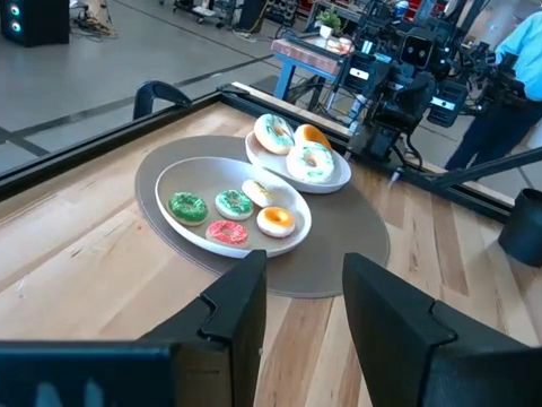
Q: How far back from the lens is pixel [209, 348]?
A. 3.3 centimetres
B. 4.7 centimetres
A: B
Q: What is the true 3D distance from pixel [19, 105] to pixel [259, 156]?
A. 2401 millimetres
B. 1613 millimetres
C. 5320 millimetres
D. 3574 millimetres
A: A
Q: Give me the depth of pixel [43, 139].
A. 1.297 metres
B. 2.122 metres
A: B
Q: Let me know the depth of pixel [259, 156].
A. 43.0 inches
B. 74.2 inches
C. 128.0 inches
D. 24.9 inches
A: D
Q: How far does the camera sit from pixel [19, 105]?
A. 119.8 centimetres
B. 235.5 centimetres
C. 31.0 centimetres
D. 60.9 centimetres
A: B
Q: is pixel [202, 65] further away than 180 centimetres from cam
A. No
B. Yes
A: B
